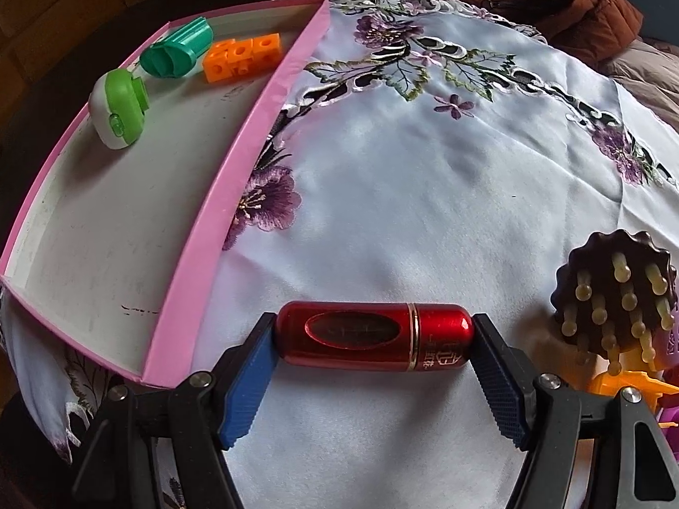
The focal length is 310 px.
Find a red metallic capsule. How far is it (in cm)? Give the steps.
Position in the image: (373, 338)
Edges: (373, 370), (374, 303)
Size in pixels = sqrt((374 - 373)**2 + (370 - 303)**2) = 67 px
Real size ~ 2.4 cm
Depth = focal length * real size / size in pixels = 310 * 2.4 / 67 = 11.1 cm
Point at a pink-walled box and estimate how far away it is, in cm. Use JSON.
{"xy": [255, 145], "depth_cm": 14.8}
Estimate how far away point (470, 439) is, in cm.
10.2
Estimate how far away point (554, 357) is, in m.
0.118
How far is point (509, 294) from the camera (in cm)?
13.2
